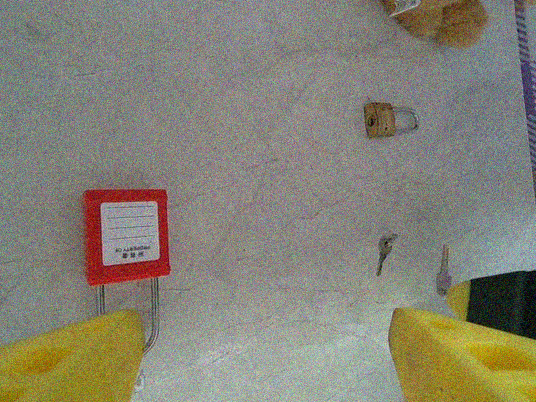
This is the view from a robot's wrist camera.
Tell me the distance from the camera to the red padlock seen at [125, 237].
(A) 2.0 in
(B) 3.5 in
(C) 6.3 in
(C)
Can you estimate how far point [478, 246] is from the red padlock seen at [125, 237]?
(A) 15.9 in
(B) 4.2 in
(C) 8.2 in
(A)
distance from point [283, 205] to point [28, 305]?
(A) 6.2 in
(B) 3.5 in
(A)
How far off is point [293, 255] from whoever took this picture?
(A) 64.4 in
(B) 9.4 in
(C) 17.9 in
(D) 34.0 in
(B)
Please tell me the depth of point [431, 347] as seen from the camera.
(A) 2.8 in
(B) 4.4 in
(A)
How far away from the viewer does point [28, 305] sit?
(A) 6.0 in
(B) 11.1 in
(A)
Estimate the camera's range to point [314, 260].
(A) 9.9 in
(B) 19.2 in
(A)
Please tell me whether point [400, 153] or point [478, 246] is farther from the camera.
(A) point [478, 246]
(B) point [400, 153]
(A)
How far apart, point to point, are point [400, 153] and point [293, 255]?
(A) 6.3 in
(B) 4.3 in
(A)
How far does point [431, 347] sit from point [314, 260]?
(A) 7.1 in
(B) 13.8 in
(A)
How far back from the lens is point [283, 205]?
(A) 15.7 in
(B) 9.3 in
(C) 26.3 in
(B)
